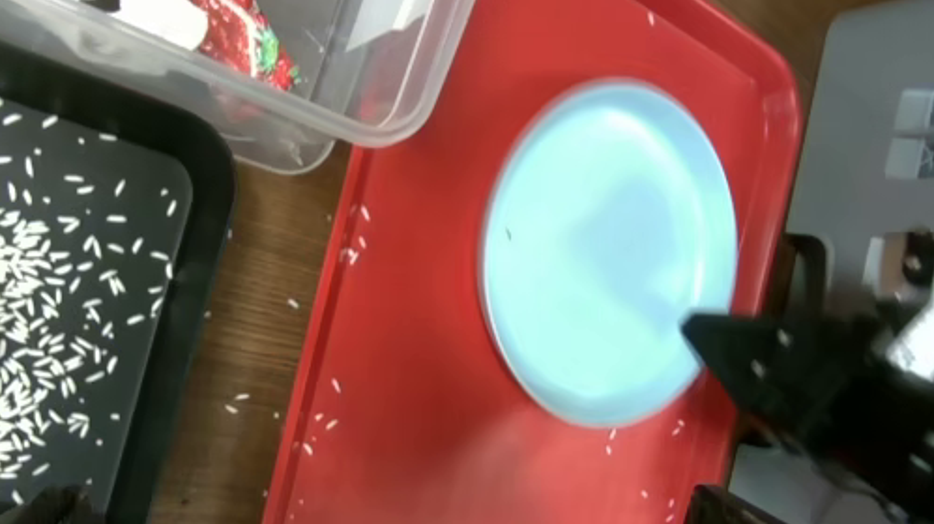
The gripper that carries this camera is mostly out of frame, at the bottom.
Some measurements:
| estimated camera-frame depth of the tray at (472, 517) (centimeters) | 32.5 |
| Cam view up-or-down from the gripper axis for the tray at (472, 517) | down |
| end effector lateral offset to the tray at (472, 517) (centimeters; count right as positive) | 4.4 |
